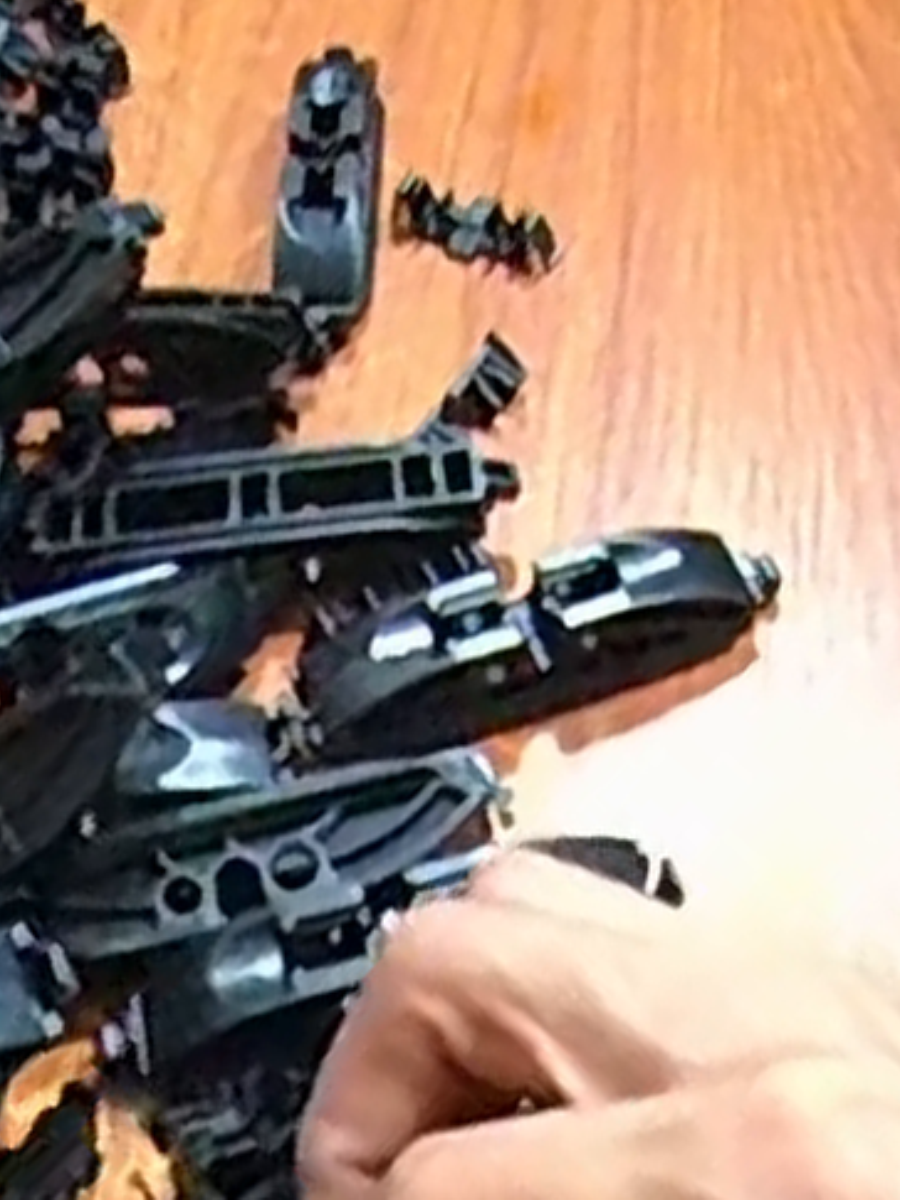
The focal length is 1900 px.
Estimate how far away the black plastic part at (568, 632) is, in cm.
30.4
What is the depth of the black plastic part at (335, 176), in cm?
38.0
